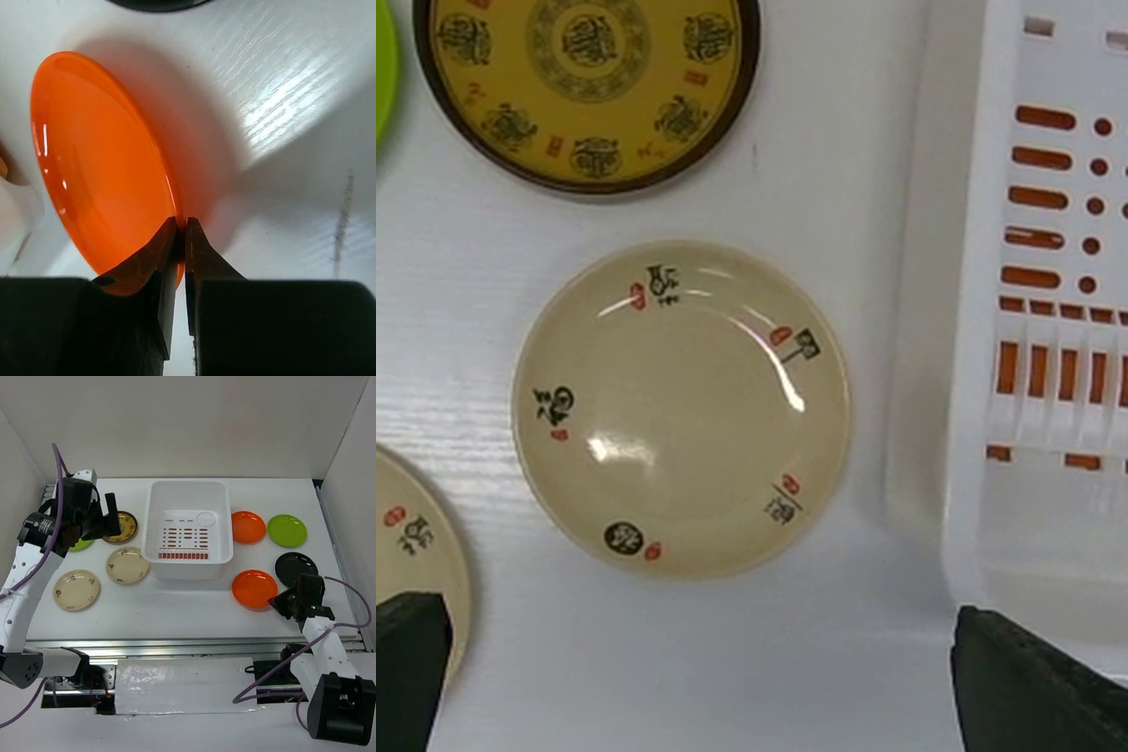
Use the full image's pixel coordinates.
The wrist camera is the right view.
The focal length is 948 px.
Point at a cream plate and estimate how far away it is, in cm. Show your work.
Location: (682, 404)
Opposite edges: (513, 409), (850, 409)
Size in pixels = 850 − 513 = 337 px
Physical size ≈ 15.2 cm
Depth = focal length × physical size ÷ size in pixels = 948 × 15.2 ÷ 337 = 42.8 cm
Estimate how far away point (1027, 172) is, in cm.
42.9
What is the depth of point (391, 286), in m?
0.419
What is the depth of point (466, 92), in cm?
41.3
